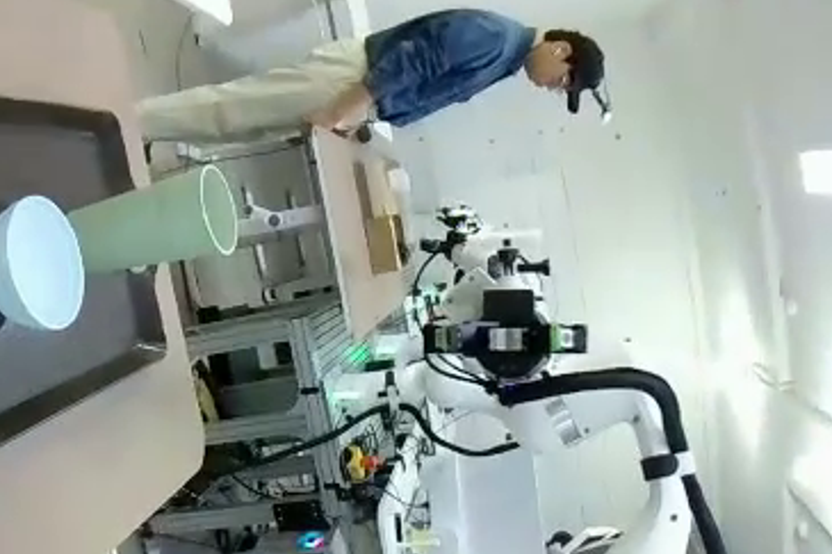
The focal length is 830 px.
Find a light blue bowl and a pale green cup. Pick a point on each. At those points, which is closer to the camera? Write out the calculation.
Light blue bowl: at (30, 258), depth: about 63.6 cm
Pale green cup: at (172, 220), depth: about 73.7 cm
Compare the depths: 63.6 < 73.7
Answer: light blue bowl
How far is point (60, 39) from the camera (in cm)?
82.9
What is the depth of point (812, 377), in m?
3.335
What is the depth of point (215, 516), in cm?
254.8
